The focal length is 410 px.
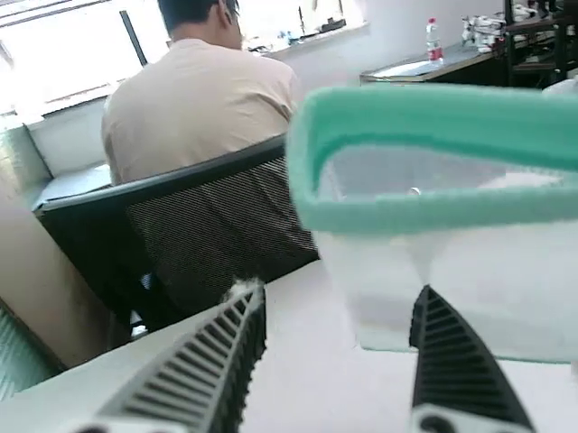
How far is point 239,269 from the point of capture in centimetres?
65.2

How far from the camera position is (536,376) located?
33.2 cm

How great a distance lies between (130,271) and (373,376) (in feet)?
1.437

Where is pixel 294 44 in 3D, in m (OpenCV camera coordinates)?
(0.035, -1.166, 2.740)

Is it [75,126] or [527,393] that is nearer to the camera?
[527,393]

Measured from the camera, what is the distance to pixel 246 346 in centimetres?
10.6

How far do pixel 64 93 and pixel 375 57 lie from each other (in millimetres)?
2090

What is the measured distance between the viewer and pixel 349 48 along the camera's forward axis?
281.3cm

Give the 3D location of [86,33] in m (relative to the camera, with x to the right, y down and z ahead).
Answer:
(-1.269, -1.156, 2.556)

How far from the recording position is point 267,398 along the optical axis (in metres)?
0.404

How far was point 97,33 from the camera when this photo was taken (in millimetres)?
2570

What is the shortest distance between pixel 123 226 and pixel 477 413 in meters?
0.595

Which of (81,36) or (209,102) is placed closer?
(209,102)

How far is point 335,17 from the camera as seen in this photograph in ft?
9.098

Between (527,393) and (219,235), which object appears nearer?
(527,393)

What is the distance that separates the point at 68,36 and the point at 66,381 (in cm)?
264.2

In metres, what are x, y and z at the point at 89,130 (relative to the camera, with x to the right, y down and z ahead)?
(-1.309, -0.580, 2.686)

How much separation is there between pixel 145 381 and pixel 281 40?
296.3 centimetres

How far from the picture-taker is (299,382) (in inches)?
16.06

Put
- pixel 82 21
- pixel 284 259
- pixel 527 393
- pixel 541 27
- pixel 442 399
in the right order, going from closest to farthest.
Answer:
pixel 442 399
pixel 527 393
pixel 284 259
pixel 541 27
pixel 82 21

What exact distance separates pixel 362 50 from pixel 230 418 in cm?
304.4

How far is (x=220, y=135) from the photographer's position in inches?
28.09

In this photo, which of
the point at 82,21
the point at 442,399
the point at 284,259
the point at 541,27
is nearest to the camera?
the point at 442,399
